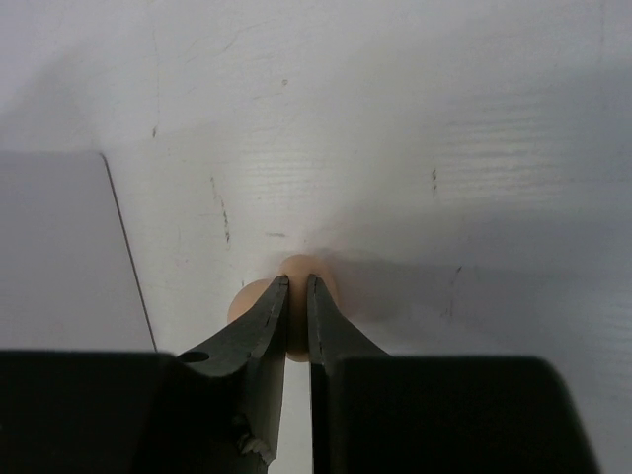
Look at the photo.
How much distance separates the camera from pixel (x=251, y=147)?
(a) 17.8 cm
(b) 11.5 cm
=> a
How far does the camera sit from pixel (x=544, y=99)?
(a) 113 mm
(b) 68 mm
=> a
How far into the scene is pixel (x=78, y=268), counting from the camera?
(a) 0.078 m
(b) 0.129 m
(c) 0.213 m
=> c
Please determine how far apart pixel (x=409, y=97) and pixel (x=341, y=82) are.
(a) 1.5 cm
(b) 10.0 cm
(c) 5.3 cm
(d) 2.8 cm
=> d
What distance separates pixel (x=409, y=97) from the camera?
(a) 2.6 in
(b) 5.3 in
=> b
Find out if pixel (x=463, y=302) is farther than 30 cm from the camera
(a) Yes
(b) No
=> b
